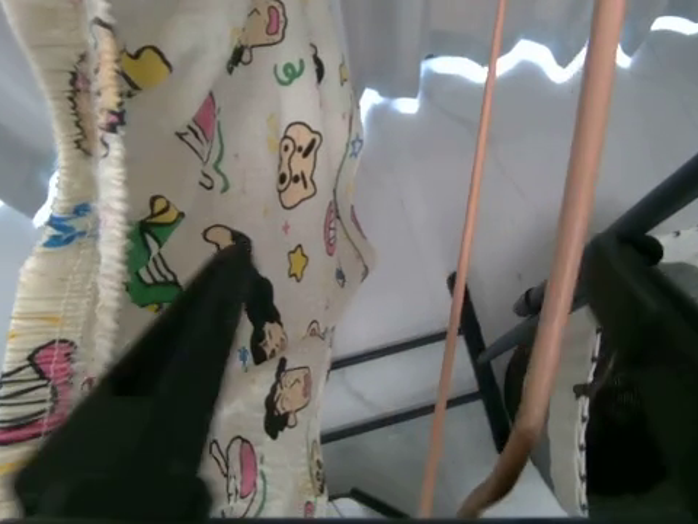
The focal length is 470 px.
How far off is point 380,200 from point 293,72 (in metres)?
0.878

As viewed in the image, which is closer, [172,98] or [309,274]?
[172,98]

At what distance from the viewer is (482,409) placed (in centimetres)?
97.7

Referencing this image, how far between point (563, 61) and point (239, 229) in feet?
4.005

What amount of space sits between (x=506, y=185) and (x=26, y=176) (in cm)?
110.1

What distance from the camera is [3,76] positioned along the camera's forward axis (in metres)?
0.814

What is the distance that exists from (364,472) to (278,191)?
0.860m

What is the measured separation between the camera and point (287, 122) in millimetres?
261

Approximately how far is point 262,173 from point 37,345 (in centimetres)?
13.6

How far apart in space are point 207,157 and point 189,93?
1.11 inches

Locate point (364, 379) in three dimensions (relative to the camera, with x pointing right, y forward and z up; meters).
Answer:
(0.035, 1.026, -0.255)

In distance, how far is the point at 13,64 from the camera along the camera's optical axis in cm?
80.5

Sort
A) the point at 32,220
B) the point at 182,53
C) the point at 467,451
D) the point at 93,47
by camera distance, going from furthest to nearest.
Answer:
the point at 32,220 → the point at 467,451 → the point at 182,53 → the point at 93,47

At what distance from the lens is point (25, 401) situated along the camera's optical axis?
0.132 metres

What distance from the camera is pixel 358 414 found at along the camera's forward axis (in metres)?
1.008

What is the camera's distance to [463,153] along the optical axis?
112.9 cm

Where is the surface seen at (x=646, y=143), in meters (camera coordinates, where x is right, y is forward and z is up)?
(0.778, 1.164, 0.311)

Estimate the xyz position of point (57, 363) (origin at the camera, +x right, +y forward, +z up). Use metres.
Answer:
(-0.080, 0.134, -0.028)

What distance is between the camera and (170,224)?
0.166m

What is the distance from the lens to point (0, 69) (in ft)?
2.632

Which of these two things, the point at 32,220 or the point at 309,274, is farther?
the point at 32,220

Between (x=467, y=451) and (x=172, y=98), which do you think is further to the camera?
(x=467, y=451)

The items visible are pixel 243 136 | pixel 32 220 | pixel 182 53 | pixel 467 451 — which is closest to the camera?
pixel 182 53
